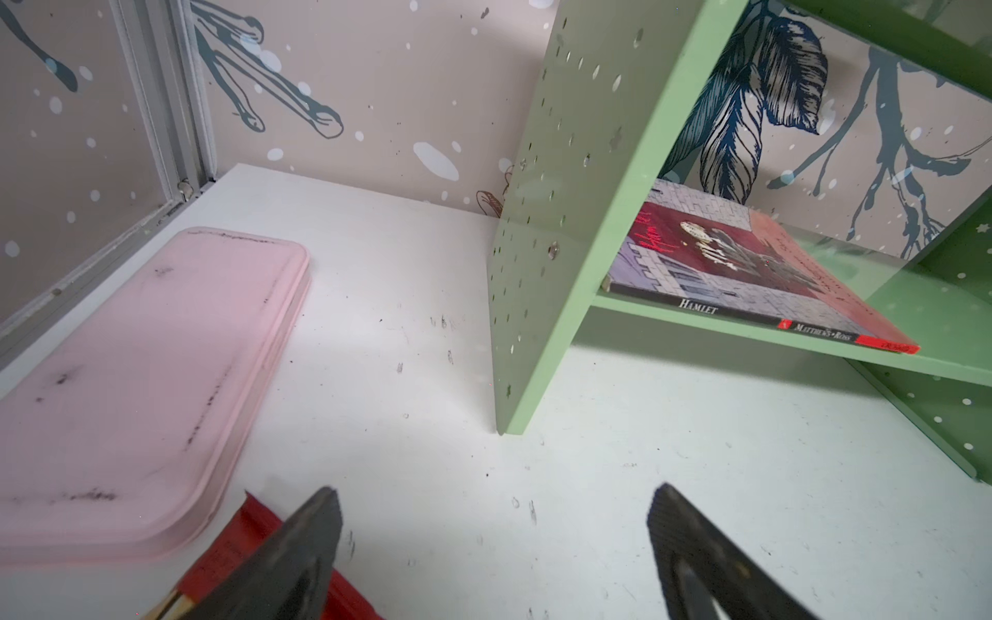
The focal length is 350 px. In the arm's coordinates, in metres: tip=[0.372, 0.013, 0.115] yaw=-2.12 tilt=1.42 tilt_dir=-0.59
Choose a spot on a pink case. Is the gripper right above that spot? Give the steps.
Pink case: pixel (145, 376)
Going straight down, the gripper lands: below the picture
Error right in the picture: about -0.157 m
Error up in the picture: about 0.070 m
Picture right, in the arm's axes = (cos(yaw), sin(yaw)) = (cos(-2.12), sin(-2.12)) = (-0.522, -0.853)
Picture up, in the arm's axes = (-sin(yaw), cos(yaw)) = (0.853, -0.522)
Move = error right * picture right + error up * picture up = -0.157 * (-0.522, -0.853) + 0.070 * (0.853, -0.522) = (0.142, 0.097) m
Goal = tip + move = (0.372, 0.013) + (0.142, 0.097) = (0.514, 0.110) m
Distance to move = sqrt(0.142^2 + 0.097^2) = 0.172 m
Lined up (within 0.02 m)? 0.172 >= 0.02, so no
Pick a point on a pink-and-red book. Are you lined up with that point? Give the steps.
Pink-and-red book: pixel (752, 269)
Going straight down, the gripper lands: below the picture
Error right in the picture: about 0.153 m
Error up in the picture: about 0.133 m
Picture right, in the arm's axes = (cos(yaw), sin(yaw)) = (cos(-2.12), sin(-2.12)) = (-0.522, -0.853)
Picture up, in the arm's axes = (-sin(yaw), cos(yaw)) = (0.853, -0.522)
Move = error right * picture right + error up * picture up = 0.153 * (-0.522, -0.853) + 0.133 * (0.853, -0.522) = (0.034, -0.200) m
Goal = tip + move = (0.372, 0.013) + (0.034, -0.200) = (0.406, -0.187) m
Distance to move = sqrt(0.034^2 + (-0.200)^2) = 0.203 m
Lined up (within 0.02 m)? 0.203 >= 0.02, so no
